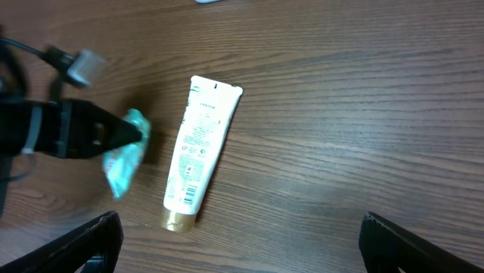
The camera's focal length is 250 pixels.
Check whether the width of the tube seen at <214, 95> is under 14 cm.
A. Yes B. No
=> A.
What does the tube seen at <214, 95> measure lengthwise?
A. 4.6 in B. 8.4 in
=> B.
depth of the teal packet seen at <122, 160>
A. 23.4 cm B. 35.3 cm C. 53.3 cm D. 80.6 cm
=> B.
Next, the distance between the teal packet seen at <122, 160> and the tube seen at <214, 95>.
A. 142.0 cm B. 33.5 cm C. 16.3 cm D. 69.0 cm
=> C.
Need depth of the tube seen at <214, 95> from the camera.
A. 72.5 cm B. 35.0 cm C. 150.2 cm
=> B.
